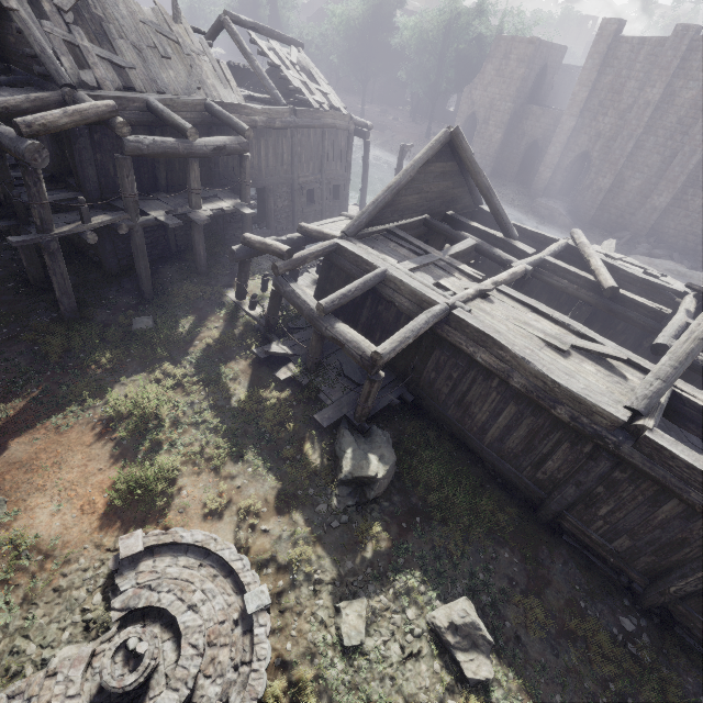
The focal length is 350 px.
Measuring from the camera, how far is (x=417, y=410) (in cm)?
1106

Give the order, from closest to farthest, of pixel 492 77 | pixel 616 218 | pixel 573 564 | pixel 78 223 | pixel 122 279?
pixel 573 564
pixel 78 223
pixel 122 279
pixel 616 218
pixel 492 77

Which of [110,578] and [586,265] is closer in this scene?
[110,578]

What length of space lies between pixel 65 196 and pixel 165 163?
3564 mm

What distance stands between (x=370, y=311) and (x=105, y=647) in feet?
30.7

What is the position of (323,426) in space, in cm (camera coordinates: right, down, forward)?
(-78, 208, 973)

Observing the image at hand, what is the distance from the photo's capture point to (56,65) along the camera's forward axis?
10.8 meters

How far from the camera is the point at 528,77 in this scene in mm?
31641

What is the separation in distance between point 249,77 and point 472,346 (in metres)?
24.3

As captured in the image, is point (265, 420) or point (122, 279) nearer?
point (265, 420)

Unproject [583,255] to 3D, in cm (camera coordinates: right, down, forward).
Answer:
(884, -366, 1338)

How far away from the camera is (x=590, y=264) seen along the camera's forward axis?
1277 cm

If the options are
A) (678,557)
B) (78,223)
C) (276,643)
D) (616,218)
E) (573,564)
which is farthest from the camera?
(616,218)

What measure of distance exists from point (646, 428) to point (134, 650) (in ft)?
32.1

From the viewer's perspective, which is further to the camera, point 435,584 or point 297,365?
point 297,365

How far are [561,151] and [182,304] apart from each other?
1346 inches

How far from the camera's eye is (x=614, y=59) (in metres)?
26.4

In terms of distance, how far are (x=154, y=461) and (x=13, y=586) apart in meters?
2.99

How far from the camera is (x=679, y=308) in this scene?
11805 mm

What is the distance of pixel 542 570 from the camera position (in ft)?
26.7

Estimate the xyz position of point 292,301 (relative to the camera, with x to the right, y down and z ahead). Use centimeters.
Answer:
(-172, -146, 1028)

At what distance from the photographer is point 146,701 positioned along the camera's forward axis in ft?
17.3

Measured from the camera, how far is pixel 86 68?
11.6 metres
